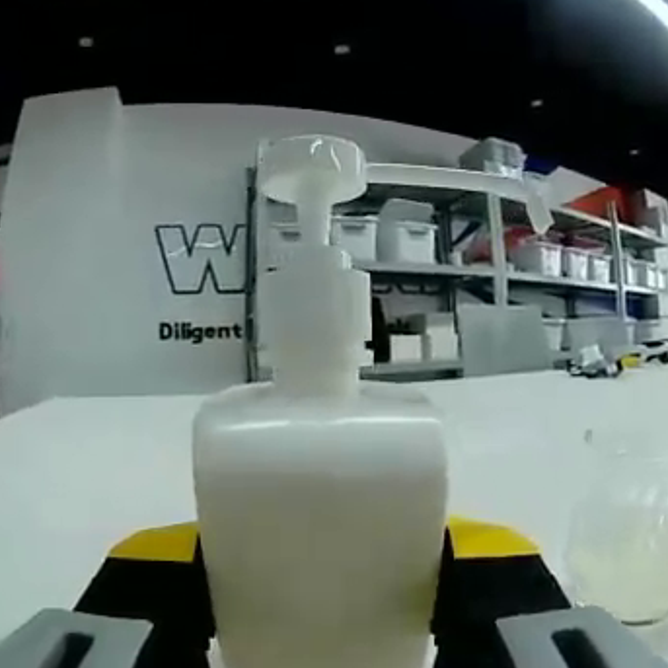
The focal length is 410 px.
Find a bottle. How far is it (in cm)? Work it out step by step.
Position in the image: (320, 468)
Opposite edges: (193, 444), (443, 444)
Size in the image = 443 − 193 = 250 px
Real size ≈ 5.3 cm
Distance = focal length × real size ÷ size in the image = 410 × 5.3 ÷ 250 = 8.7 cm
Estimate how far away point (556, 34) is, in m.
1.713
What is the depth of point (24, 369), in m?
2.094
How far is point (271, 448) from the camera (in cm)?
8.0
